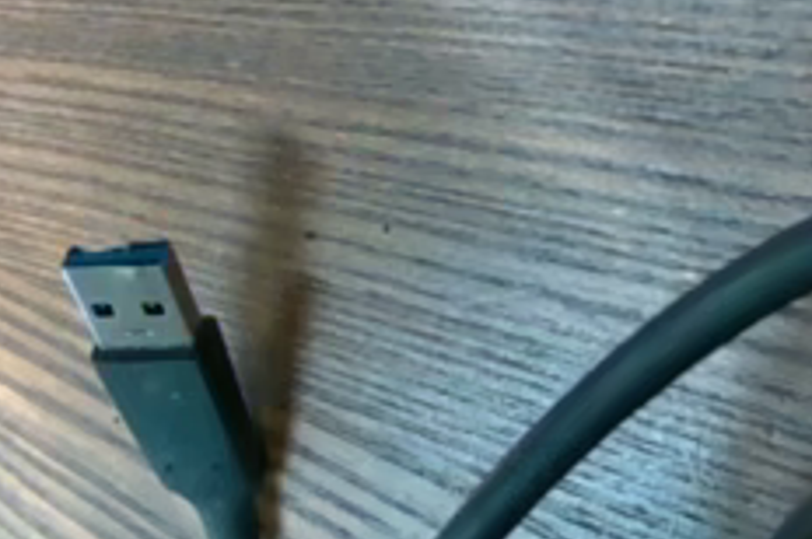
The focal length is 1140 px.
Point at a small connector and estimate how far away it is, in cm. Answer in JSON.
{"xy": [159, 344], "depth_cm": 12.6}
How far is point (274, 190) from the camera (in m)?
0.13
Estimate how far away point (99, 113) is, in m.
0.15
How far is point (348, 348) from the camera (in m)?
0.13
